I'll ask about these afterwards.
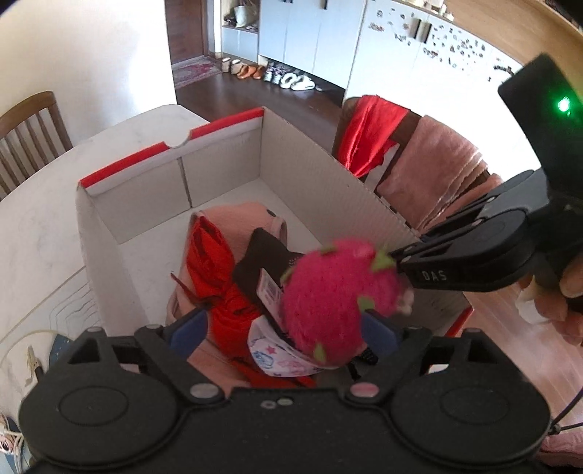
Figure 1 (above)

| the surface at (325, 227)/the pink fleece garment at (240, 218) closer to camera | The pink fleece garment at (240, 218) |
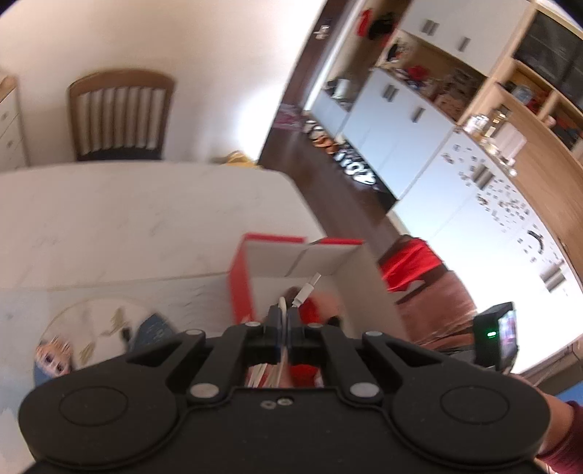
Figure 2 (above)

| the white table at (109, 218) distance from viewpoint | 39.4 cm |
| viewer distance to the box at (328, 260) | 44.4 cm |
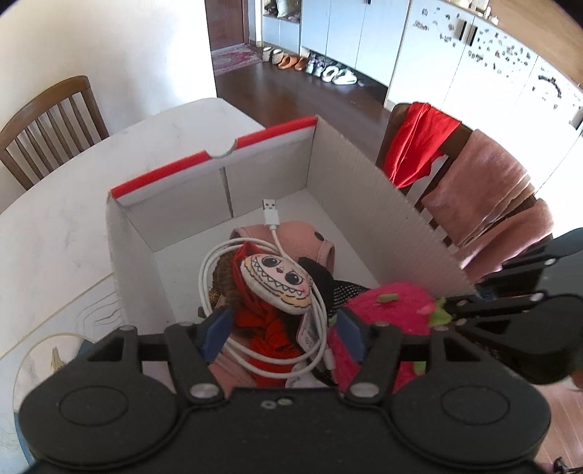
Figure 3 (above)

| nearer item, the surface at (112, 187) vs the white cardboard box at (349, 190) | The white cardboard box at (349, 190) |
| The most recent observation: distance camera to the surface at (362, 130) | 154.7 cm |
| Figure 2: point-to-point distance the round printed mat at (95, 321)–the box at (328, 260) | 36.8 cm |
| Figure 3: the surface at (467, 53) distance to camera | 92.7 cm |
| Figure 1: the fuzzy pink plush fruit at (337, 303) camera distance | 15.9 cm |
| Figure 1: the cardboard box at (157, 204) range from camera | 26.1 cm |
